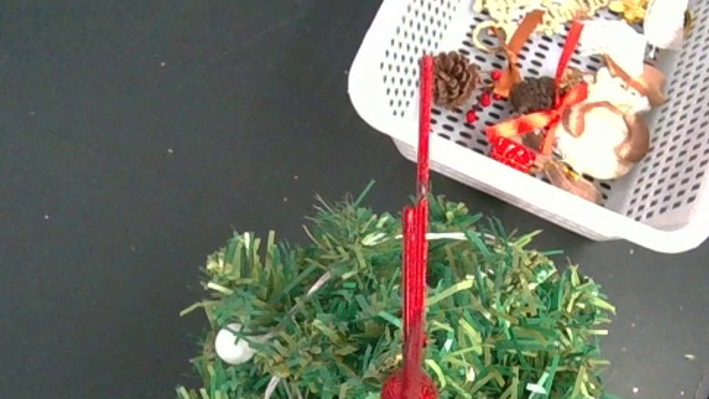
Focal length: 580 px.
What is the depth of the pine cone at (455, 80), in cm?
47.3
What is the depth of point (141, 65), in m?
0.48
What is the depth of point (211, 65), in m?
0.49
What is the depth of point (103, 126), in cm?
46.8
